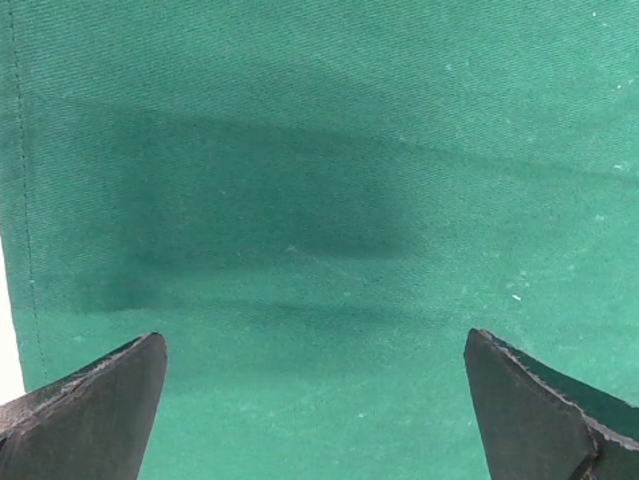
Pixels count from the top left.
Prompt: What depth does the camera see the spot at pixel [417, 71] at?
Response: 14.0 cm

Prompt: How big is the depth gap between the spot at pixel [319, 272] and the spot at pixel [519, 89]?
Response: 2.2 cm

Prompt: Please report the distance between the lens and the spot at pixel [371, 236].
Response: 16.4 cm

